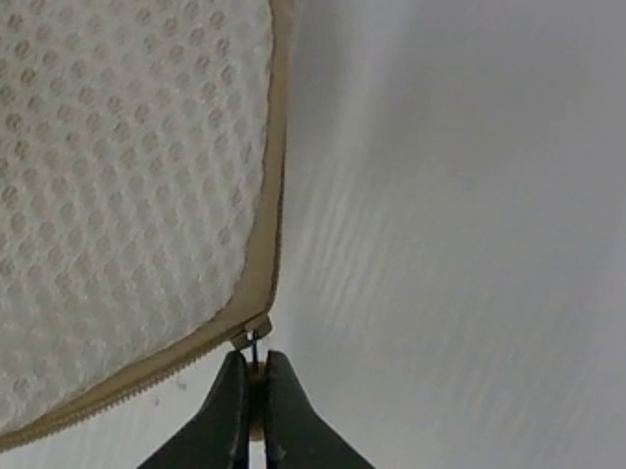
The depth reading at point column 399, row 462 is 8.2 in.
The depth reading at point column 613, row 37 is 7.6 in.
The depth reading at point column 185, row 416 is 7.5 in.
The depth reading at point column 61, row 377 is 5.1 in.
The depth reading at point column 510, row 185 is 7.7 in.
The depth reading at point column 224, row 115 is 5.3 in.
